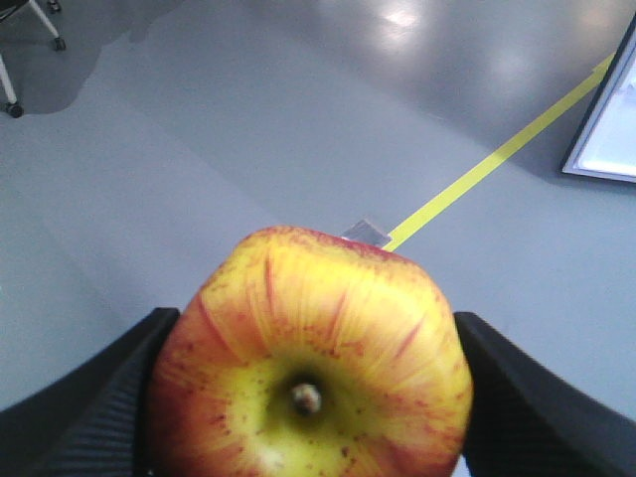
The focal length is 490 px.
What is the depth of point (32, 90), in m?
2.025
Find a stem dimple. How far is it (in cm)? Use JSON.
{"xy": [305, 395], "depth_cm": 10.2}
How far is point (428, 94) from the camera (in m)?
2.051
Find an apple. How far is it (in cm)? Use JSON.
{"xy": [312, 362], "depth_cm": 9.8}
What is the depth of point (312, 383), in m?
0.102
